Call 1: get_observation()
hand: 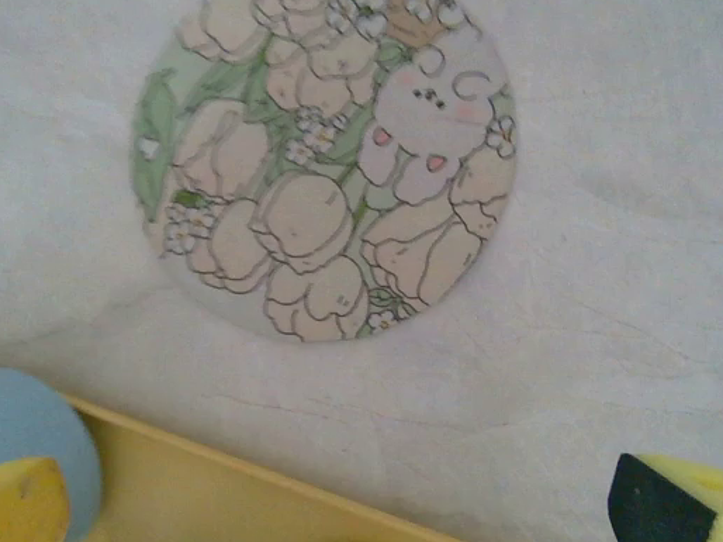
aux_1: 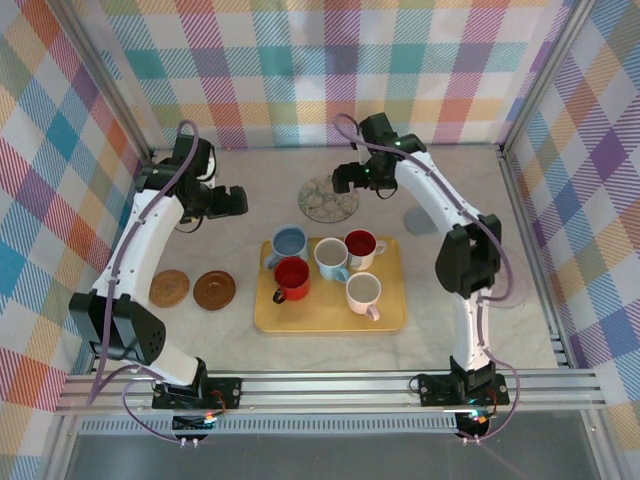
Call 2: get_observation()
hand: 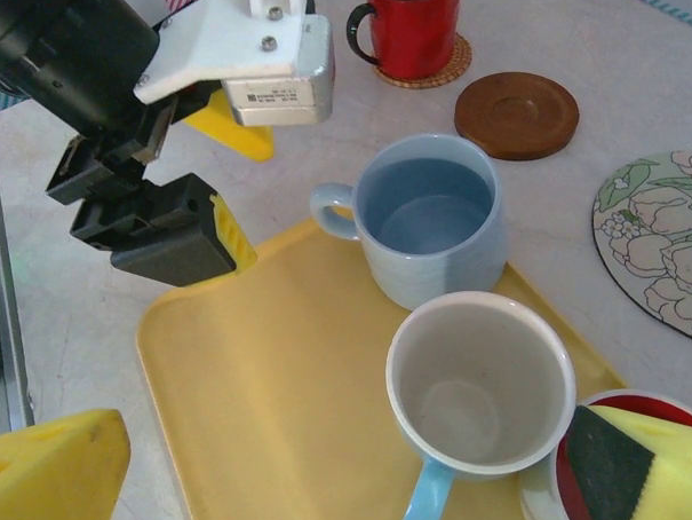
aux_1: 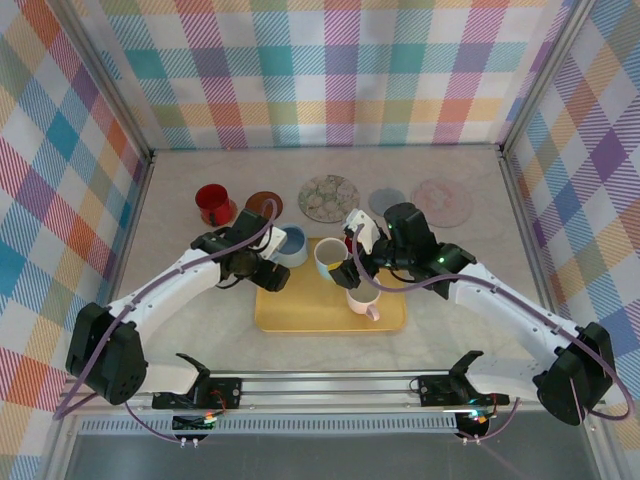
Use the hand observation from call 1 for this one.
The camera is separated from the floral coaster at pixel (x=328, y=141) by 0.254 metres.
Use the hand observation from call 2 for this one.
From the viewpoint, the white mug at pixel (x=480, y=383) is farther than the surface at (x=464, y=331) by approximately 0.043 metres.
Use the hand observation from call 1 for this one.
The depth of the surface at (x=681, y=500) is 0.077 metres.
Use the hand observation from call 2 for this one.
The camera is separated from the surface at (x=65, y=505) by 0.074 metres.
